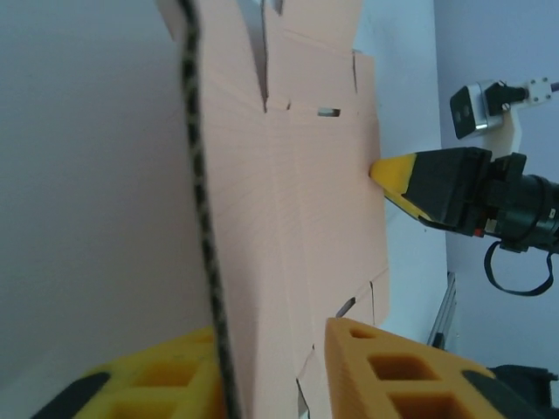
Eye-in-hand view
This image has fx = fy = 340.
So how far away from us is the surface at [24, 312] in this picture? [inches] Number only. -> 3.6
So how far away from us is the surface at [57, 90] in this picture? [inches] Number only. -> 3.8
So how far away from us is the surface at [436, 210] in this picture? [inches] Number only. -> 9.5
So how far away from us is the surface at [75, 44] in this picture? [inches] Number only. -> 4.0
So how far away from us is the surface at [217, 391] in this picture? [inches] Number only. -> 2.4
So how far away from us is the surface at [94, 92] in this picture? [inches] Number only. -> 4.2
